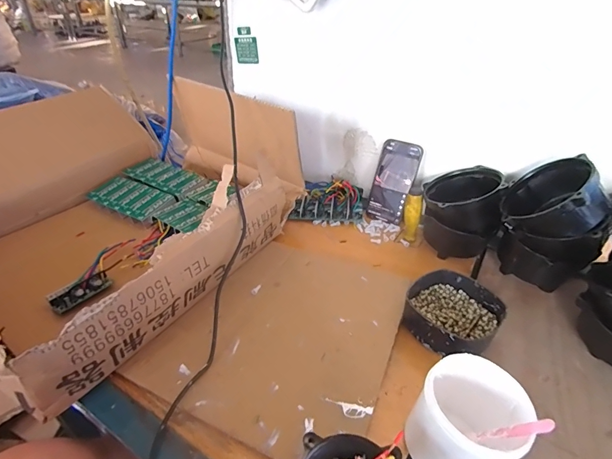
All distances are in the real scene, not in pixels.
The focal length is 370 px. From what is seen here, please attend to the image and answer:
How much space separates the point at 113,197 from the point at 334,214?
440 mm

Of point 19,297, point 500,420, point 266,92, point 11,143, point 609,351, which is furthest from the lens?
point 266,92

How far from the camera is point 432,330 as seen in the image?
19.61 inches

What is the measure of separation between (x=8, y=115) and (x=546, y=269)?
38.53 inches

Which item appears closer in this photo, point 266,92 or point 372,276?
point 372,276

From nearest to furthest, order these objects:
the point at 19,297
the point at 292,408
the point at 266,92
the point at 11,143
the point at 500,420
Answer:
1. the point at 500,420
2. the point at 292,408
3. the point at 19,297
4. the point at 11,143
5. the point at 266,92

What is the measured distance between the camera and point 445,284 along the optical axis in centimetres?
59.3

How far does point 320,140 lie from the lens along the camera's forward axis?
2.761 ft

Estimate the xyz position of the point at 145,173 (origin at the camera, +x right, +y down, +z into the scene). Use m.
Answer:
(-0.336, -0.116, 0.748)

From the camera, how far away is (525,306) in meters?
0.593

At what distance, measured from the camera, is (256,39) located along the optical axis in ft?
2.630

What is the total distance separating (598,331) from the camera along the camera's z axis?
49.4cm

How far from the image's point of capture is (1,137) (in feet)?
2.184

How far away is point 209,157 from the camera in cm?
87.6

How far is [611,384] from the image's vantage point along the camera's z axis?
490 mm

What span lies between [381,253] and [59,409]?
53.9 cm

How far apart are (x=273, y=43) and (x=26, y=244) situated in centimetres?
62.2

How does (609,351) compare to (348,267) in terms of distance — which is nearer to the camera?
(609,351)

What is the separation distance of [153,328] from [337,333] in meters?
0.255

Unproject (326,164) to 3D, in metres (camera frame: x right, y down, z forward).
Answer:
(0.048, -0.154, 0.867)

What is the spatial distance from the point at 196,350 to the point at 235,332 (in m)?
0.060

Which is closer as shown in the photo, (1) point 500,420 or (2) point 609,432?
(1) point 500,420

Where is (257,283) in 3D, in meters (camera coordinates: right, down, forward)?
(-0.082, 0.090, 0.604)
